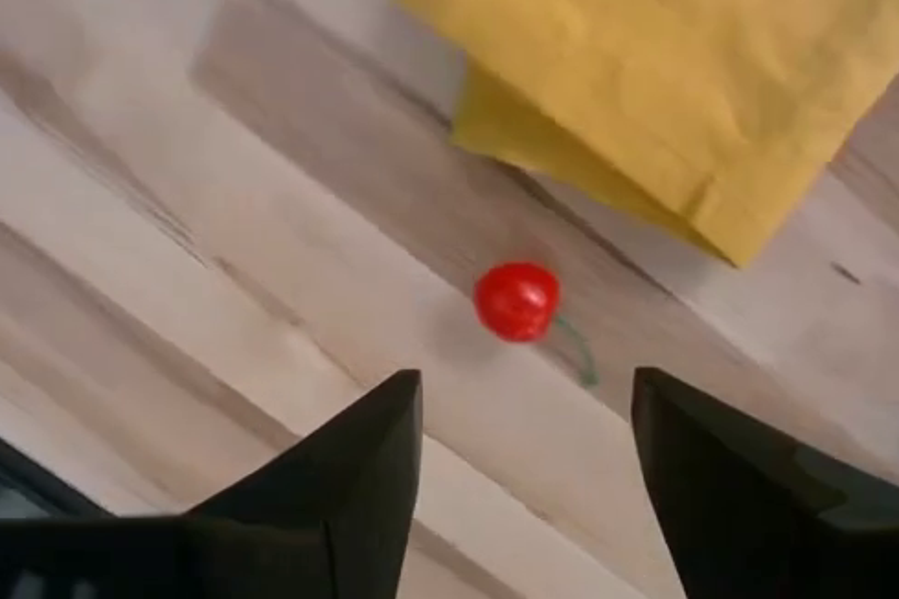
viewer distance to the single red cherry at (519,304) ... 18 cm
